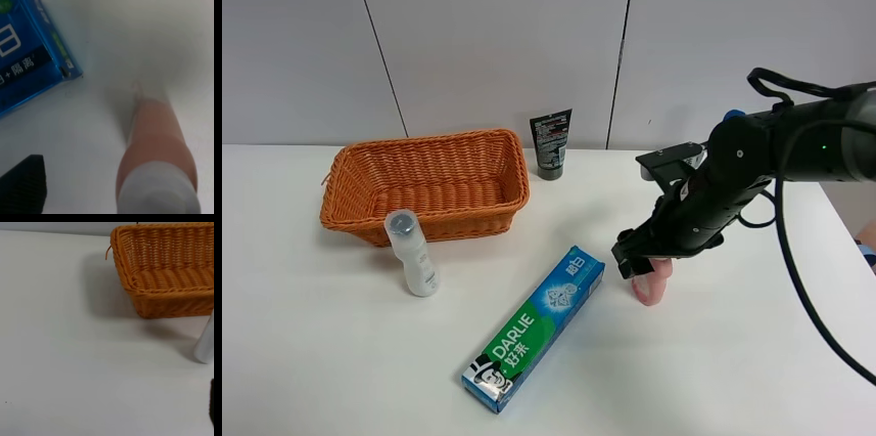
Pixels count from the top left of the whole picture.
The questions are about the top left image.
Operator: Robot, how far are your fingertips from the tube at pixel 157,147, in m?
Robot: 0.023 m
